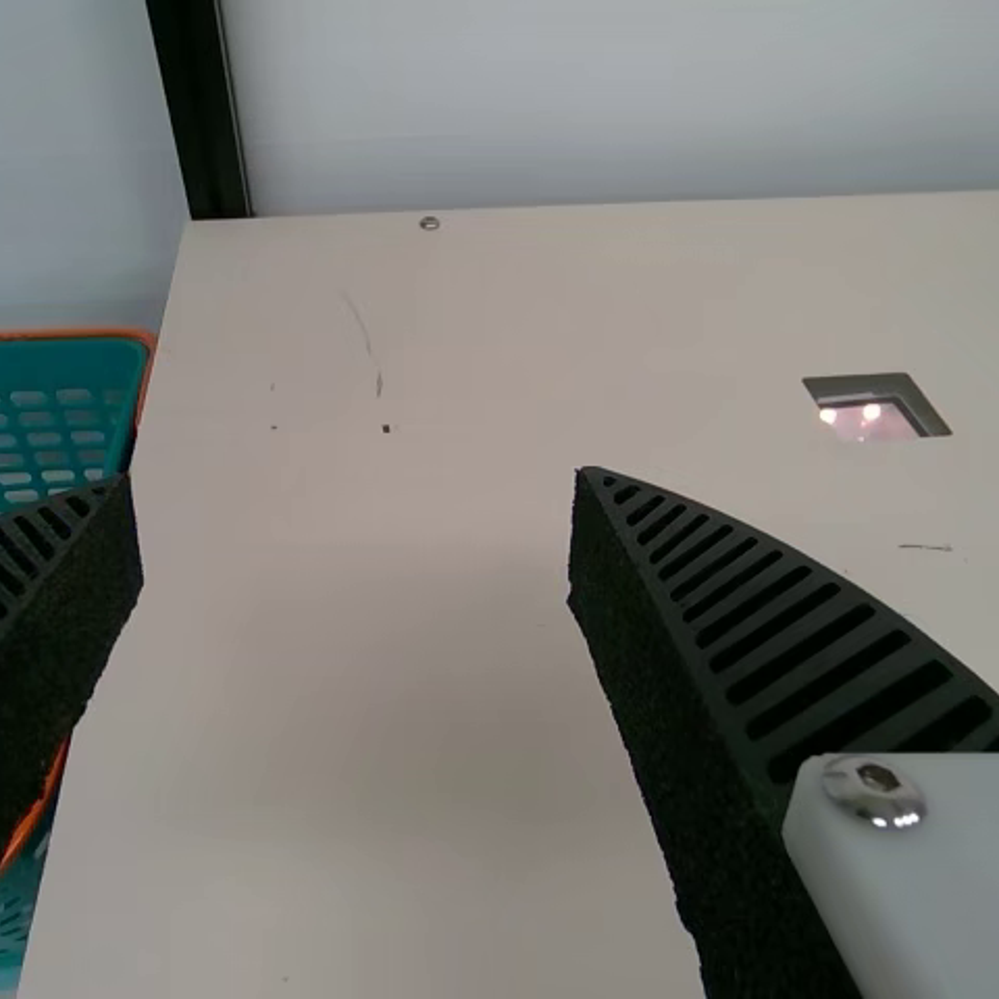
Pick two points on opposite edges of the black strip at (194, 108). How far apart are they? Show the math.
True size ≈ 4.1 cm
Endpoints: (168, 114), (232, 102)
Size in pixels = √((232 − 168)² + (114 − 102)²) = 65 px
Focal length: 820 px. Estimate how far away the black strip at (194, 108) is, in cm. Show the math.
Distance from the camera = focal length × true size ÷ size in pixels = 820 × 4.1 ÷ 65 = 51.7 cm
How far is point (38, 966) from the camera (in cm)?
25.6
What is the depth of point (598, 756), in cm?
30.2
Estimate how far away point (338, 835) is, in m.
0.283
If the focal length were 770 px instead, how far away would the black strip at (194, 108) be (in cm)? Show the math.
Distance from the camera = focal length × true size ÷ size in pixels = 770 × 4.1 ÷ 65 = 48.6 cm
